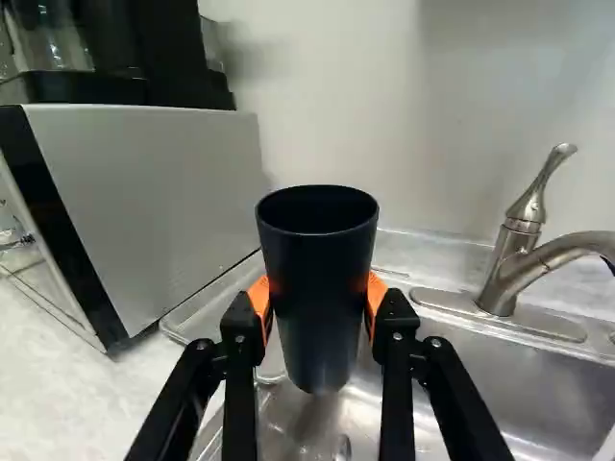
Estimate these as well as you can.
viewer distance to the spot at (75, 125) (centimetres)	23.0
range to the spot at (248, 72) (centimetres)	51.0
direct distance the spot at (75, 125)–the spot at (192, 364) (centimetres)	28.6
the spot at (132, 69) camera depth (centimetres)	29.8
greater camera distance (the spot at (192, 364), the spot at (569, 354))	spot at (569, 354)
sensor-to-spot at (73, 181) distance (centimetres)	23.7
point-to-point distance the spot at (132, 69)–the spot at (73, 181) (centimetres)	17.6
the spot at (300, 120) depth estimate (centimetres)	50.1
